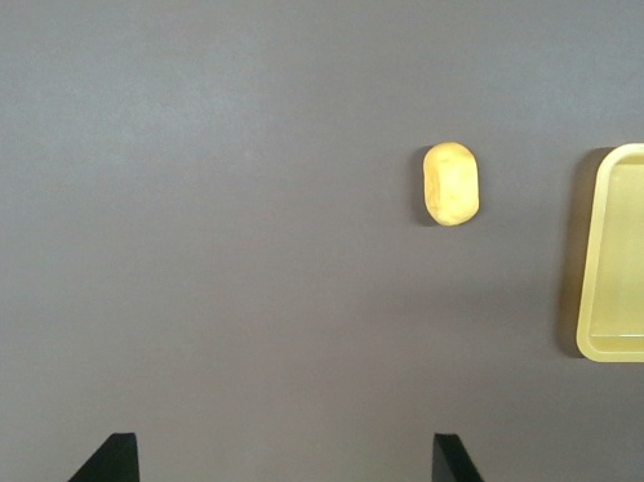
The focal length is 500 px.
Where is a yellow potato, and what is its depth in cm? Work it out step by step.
Location: (449, 164)
Endpoints: (449, 142), (453, 224)
Span in the image = √((453 - 449)² + (224 - 142)²) = 82 px
Real span ≈ 8.9 cm
Depth = focal length × real span / span in the image = 500 × 8.9 / 82 = 54.3 cm
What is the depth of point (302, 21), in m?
0.55
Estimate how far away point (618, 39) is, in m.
0.54
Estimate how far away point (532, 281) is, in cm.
60.7
